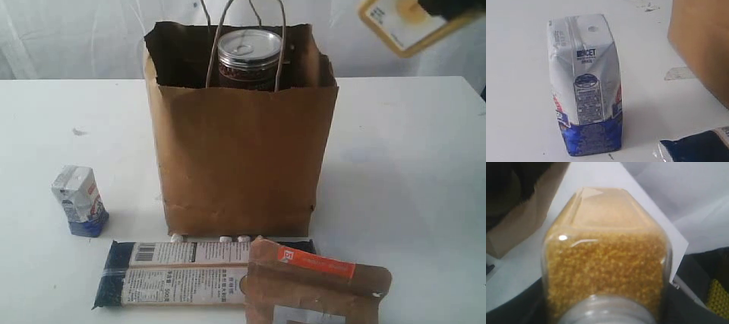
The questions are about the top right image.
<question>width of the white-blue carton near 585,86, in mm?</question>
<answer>50 millimetres</answer>
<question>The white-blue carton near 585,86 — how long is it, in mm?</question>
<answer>108 millimetres</answer>
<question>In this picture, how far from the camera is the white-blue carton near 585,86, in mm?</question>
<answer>282 millimetres</answer>
